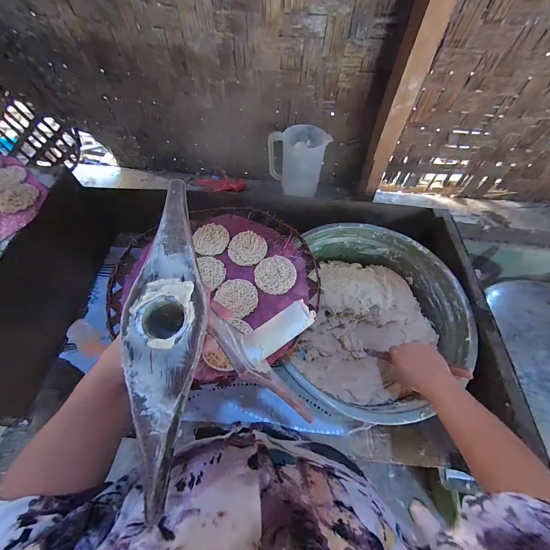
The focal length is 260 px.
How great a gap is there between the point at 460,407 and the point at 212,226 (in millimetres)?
530

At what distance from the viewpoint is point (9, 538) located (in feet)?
0.67

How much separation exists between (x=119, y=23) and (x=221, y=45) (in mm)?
210

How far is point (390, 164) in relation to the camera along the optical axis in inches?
29.34

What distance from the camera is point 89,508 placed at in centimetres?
21.7

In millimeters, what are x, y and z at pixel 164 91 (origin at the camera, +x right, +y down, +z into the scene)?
(-270, -452, 630)

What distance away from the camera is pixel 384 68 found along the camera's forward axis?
1.732ft

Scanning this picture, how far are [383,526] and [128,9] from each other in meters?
0.87

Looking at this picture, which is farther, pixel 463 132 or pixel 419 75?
pixel 463 132

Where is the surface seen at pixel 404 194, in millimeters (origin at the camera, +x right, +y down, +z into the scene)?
(410, -253, 810)

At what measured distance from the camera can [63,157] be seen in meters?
0.74

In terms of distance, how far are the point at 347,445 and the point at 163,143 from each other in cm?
92.3

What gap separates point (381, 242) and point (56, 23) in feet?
2.78

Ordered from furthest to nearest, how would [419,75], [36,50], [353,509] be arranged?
[36,50] > [419,75] > [353,509]

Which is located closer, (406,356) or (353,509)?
(353,509)

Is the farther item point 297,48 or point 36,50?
point 36,50

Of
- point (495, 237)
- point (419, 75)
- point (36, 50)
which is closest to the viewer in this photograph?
point (419, 75)

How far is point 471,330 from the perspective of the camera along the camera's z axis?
0.49 m

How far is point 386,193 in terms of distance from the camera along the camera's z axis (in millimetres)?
815

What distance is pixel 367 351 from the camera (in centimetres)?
56.3

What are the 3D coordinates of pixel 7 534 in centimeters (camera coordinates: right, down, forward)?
(-21.8, 21.1, 20.9)

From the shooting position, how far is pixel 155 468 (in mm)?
178

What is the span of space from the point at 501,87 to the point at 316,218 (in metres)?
0.49
